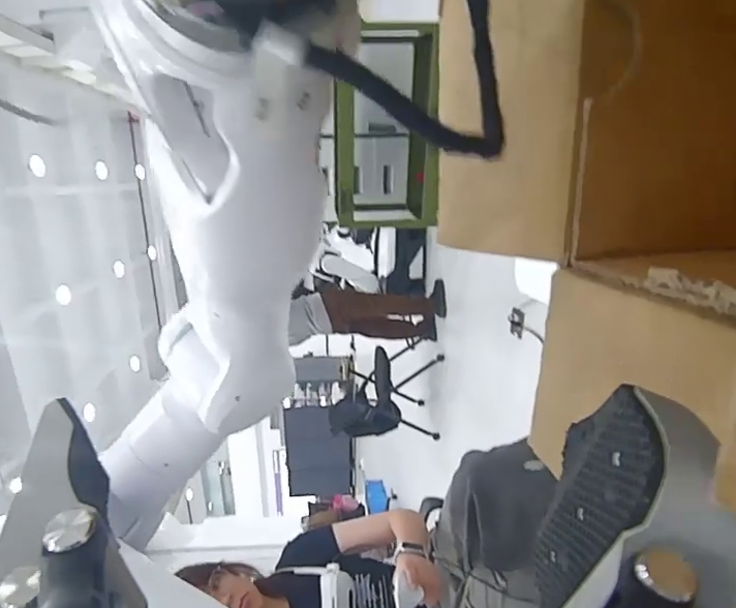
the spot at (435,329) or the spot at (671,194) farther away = The spot at (435,329)
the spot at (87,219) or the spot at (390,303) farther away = The spot at (87,219)
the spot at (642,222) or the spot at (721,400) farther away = The spot at (642,222)
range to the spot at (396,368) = 3.80m
